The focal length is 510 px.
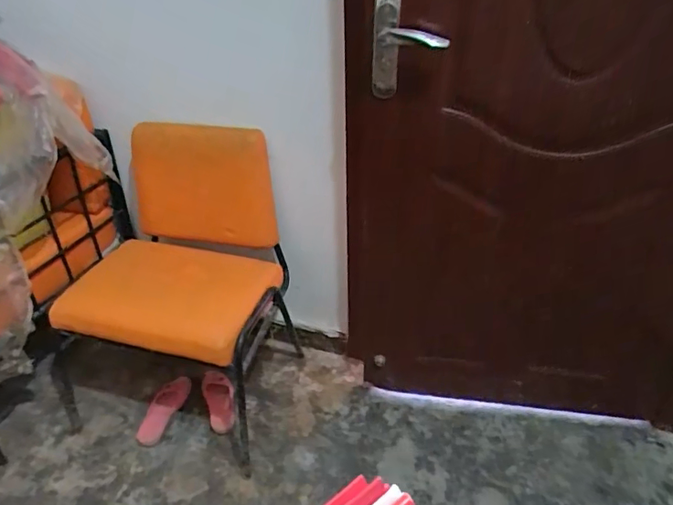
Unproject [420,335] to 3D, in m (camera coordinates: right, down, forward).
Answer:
(0.237, 0.234, 1.451)

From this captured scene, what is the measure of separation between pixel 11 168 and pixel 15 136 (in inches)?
3.56

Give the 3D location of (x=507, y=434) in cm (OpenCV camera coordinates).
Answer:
(46.3, 49.3, 139.2)

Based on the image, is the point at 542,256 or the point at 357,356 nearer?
the point at 542,256

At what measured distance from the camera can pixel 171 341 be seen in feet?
3.83

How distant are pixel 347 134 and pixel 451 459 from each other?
2.931 feet

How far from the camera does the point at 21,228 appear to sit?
128.5 cm

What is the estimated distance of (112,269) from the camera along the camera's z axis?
4.622ft

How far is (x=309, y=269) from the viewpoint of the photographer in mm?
1591

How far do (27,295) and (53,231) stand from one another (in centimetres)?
22.8

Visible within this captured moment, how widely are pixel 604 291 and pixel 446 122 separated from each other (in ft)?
1.97

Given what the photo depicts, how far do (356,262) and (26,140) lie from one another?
868 mm

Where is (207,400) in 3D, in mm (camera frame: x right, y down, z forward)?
(-378, 431, 1496)

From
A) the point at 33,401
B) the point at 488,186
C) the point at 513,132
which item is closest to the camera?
the point at 513,132

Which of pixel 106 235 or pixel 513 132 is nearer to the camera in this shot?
pixel 513 132

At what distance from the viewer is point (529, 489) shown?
127.6 cm

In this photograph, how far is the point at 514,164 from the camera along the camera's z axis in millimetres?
1072

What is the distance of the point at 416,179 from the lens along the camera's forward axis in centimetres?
121.3

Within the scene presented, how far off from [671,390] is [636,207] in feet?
1.85

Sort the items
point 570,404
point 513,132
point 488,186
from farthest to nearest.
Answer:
point 570,404 > point 488,186 > point 513,132

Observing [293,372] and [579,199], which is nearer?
[579,199]

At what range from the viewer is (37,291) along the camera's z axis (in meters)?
1.43

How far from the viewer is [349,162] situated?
1.29m
